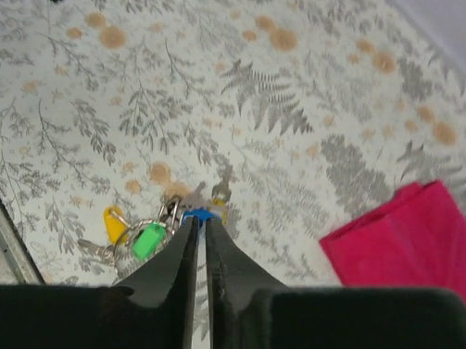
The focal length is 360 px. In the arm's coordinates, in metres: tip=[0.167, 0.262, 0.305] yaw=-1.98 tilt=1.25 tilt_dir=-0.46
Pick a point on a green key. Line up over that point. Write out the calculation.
Green key: at (155, 232)
Going straight down, the gripper lands at: (171, 286)
Offset right in the image ≈ -0.021 m
Offset up in the image ≈ 0.059 m
Image right, in the arm's axes = (cos(yaw), sin(yaw)) = (cos(-1.98), sin(-1.98)) = (-0.398, -0.917)
Image up, in the arm's axes = (-sin(yaw), cos(yaw)) = (0.917, -0.398)
Move = offset right × image right + offset up × image up = -0.021 × (-0.398, -0.917) + 0.059 × (0.917, -0.398) = (0.062, -0.004) m
New position = tip + move = (0.167, 0.262) + (0.062, -0.004) = (0.229, 0.258) m
Distance to move = √(0.062² + (-0.004)²) = 0.062 m
Lined up before moving (within 0.02 m)? 0.062 ≥ 0.02, so no
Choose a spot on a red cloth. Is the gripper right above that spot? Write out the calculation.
Red cloth: at (414, 242)
Going straight down, the gripper lands at: (171, 286)
Offset right in the image ≈ 0.308 m
Offset up in the image ≈ 0.055 m
Image right, in the arm's axes = (cos(yaw), sin(yaw)) = (cos(-1.98), sin(-1.98)) = (-0.398, -0.917)
Image up, in the arm's axes = (-sin(yaw), cos(yaw)) = (0.917, -0.398)
Move = offset right × image right + offset up × image up = 0.308 × (-0.398, -0.917) + 0.055 × (0.917, -0.398) = (-0.072, -0.304) m
New position = tip + move = (0.167, 0.262) + (-0.072, -0.304) = (0.095, -0.042) m
Distance to move = √((-0.072)² + (-0.304)²) = 0.312 m
Lined up (within 0.02 m)? 0.312 ≥ 0.02, so no
